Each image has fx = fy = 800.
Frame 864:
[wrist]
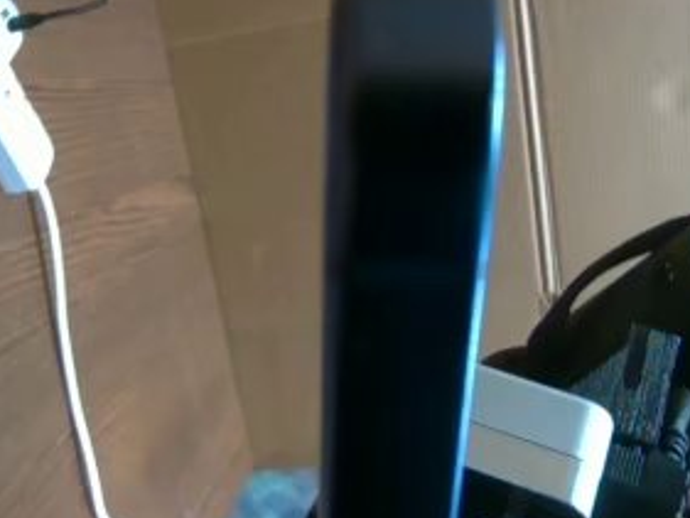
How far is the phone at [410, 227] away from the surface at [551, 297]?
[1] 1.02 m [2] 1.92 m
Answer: [1]
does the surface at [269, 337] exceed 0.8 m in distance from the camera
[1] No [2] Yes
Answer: [2]
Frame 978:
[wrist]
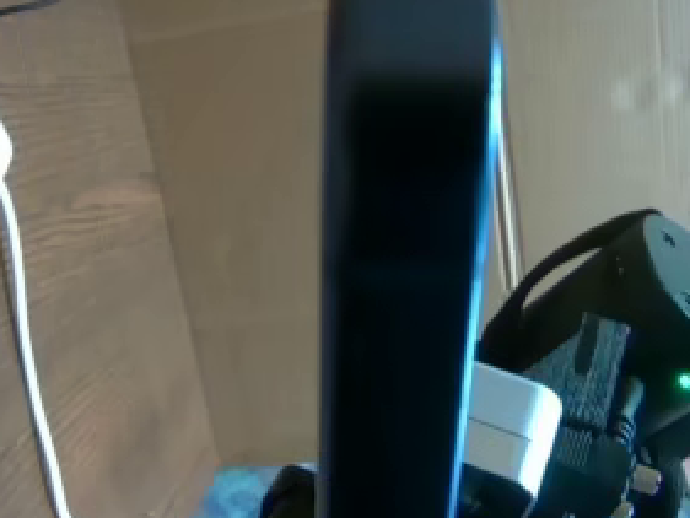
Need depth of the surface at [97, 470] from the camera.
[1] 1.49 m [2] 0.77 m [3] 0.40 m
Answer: [2]
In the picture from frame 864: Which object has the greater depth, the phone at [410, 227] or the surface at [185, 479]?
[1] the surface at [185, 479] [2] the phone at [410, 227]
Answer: [1]
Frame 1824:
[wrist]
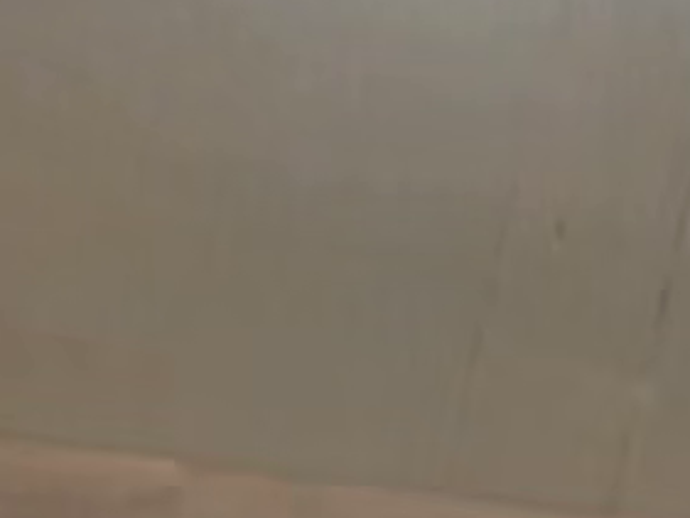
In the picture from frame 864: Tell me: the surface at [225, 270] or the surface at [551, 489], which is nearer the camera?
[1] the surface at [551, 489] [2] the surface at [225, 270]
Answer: [1]
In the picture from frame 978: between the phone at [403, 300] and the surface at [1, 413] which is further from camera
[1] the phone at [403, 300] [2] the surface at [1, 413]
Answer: [2]
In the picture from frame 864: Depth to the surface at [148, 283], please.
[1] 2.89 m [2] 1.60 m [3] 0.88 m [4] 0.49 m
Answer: [3]
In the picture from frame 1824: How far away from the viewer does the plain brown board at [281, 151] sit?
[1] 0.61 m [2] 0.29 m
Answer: [1]
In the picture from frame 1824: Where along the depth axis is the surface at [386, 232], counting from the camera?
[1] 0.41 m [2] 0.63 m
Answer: [2]
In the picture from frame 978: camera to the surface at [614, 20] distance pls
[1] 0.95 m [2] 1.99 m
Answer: [1]
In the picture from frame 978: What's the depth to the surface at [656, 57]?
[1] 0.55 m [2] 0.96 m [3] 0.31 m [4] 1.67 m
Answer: [2]
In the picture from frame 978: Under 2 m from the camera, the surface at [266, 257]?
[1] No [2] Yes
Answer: [2]
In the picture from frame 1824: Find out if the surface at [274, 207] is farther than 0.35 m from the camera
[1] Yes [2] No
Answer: [1]
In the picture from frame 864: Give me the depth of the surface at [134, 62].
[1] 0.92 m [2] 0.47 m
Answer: [1]
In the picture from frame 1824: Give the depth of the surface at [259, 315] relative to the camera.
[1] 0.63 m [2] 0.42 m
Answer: [1]
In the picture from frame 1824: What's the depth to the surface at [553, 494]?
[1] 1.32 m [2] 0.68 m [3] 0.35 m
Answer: [2]
